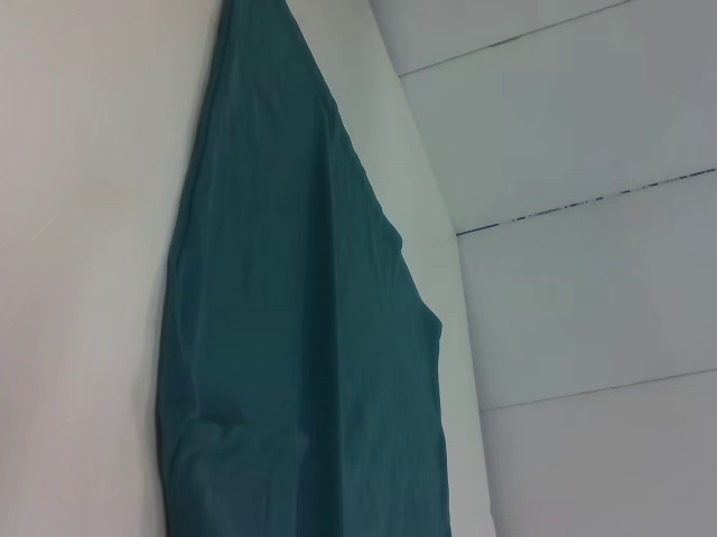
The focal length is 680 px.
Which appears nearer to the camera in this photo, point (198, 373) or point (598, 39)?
point (198, 373)

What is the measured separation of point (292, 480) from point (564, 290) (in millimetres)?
967

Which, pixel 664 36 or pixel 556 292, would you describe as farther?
pixel 556 292

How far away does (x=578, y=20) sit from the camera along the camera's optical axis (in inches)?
41.20

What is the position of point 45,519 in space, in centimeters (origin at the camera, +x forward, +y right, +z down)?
(20.8, -9.2, 7.5)

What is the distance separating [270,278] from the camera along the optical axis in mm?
407

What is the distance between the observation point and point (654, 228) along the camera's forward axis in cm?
122.4

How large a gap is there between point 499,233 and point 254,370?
41.51 inches

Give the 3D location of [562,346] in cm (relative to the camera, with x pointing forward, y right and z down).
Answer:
(115.5, 35.6, 12.4)

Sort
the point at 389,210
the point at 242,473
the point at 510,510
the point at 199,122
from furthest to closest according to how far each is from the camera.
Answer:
the point at 510,510 > the point at 389,210 > the point at 199,122 > the point at 242,473

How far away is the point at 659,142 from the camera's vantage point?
47.41 inches

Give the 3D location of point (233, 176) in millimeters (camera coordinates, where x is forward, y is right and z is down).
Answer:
(388, -67, -55)

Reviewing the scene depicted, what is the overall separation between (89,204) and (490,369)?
1.00 m

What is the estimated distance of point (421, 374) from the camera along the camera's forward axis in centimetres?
75.4

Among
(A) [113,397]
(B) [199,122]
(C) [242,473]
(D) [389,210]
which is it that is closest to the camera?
(A) [113,397]

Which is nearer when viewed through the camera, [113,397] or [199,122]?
[113,397]

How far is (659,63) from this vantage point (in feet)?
3.59

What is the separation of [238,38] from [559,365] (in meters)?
0.87

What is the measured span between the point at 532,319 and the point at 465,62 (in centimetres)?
45.6

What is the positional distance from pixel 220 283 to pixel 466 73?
2.881 ft

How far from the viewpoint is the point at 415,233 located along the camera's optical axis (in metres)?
0.93

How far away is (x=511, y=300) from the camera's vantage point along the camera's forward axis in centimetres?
124.6

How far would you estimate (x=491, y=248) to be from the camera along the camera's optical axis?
1.33 metres
